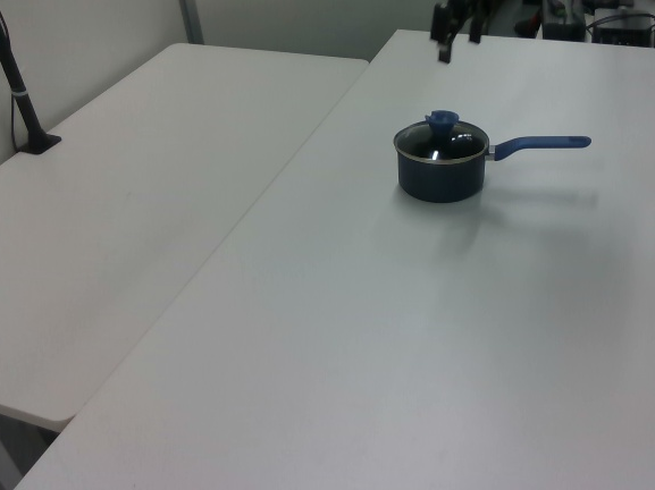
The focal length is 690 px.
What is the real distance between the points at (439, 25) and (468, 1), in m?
0.066
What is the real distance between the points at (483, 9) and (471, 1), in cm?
3.8
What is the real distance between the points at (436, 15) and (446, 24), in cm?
2.2
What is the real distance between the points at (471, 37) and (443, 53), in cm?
10.0
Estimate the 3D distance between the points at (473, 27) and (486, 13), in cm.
3.1
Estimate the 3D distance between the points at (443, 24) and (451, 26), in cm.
3.2
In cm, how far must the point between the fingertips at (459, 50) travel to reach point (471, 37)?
4.3
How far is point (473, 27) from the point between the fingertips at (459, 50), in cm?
5.0
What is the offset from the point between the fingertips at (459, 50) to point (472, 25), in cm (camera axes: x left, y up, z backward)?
-2.4, 4.5, -0.8
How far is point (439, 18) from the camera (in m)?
1.086
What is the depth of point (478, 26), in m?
1.176
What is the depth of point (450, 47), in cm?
112.1
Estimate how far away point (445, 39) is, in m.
1.095
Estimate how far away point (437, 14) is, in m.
1.078
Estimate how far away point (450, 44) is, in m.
1.119
